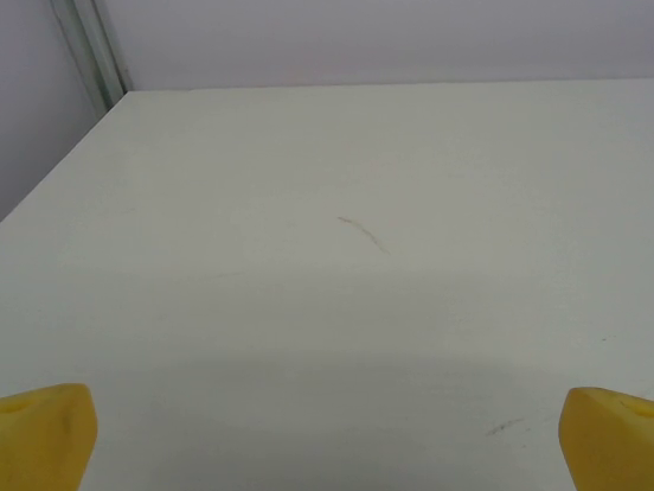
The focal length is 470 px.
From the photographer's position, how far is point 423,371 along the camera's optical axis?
0.197 metres

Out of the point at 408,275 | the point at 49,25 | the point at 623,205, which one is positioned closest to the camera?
the point at 408,275

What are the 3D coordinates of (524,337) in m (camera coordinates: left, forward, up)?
(-0.087, 0.207, -0.040)

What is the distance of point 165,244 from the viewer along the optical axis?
0.270 m

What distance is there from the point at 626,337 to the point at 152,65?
1.514 feet

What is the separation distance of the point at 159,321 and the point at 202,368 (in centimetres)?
3.8

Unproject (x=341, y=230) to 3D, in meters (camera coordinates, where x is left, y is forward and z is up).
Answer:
(-0.008, 0.268, 0.009)

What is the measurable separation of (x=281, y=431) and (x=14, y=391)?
12.3cm

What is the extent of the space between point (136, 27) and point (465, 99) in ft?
1.042

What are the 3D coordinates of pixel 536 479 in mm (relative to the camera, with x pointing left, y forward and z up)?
(-73, 163, -81)

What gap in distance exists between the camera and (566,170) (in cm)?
29.6

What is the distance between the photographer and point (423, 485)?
0.539ft

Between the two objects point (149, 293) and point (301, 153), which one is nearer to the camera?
point (149, 293)

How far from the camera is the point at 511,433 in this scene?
176 mm

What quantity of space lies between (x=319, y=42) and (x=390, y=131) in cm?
14.7

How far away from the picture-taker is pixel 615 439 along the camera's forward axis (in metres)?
0.077

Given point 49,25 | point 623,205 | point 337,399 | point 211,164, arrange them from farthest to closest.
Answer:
point 49,25
point 211,164
point 623,205
point 337,399

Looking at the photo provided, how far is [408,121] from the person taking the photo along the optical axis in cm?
35.8

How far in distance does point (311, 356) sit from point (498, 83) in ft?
1.009

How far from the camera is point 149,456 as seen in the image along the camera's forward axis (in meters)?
0.178

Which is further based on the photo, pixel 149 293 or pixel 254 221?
pixel 254 221

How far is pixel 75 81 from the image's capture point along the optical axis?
448 millimetres

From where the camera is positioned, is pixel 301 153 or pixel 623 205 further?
pixel 301 153
